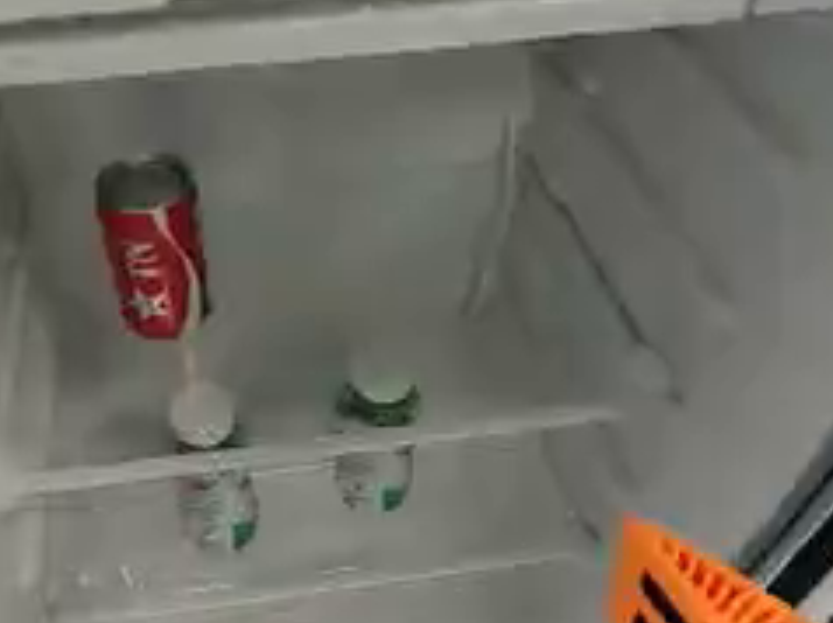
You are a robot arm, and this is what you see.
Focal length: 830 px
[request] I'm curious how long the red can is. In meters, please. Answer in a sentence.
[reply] It measures roughly 0.106 metres.
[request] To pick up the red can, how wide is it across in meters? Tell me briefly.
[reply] Best guess: 0.054 metres.
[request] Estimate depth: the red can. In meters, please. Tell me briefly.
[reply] Estimated at 0.464 metres.
